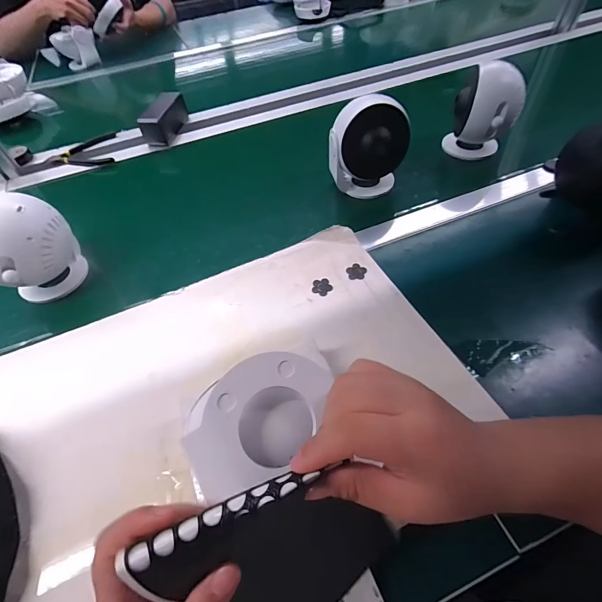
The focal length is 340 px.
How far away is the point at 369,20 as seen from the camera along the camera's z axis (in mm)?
1272

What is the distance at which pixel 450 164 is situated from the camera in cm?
62.0

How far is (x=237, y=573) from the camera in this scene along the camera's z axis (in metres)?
0.178

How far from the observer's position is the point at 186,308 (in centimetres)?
43.8

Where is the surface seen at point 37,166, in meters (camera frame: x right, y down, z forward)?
(-0.538, -0.275, 0.696)

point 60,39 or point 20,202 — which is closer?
point 20,202

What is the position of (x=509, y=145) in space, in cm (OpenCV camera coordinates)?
(73.4, -54.8, 120.0)

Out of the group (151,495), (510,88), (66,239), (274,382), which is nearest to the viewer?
(274,382)

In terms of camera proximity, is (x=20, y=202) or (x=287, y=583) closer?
(x=287, y=583)

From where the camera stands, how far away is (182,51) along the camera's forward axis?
1.293 metres

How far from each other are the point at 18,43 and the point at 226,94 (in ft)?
2.252

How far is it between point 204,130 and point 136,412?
0.623 metres

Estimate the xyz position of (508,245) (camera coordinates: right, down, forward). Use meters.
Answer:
(0.296, -0.079, 0.486)

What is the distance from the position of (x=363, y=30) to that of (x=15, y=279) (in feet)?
4.828

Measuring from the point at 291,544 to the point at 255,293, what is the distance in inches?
10.94

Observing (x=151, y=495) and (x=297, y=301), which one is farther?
(x=297, y=301)

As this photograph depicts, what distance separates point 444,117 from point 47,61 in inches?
53.74

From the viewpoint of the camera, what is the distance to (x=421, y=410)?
0.544ft

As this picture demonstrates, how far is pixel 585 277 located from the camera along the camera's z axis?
0.453 metres

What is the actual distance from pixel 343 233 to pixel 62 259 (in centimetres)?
38.2

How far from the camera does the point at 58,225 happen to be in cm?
43.4

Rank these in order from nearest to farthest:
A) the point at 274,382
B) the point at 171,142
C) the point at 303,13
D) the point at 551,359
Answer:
the point at 274,382, the point at 551,359, the point at 171,142, the point at 303,13

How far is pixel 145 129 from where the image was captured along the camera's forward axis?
2.275 ft
